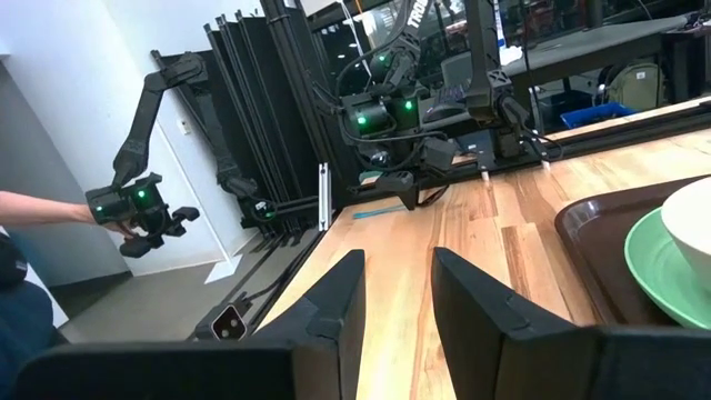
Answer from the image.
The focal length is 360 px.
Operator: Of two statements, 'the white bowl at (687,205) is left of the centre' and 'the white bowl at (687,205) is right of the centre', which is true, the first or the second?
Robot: the second
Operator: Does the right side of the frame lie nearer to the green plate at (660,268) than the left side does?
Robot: yes
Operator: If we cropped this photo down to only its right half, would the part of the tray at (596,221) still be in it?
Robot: yes
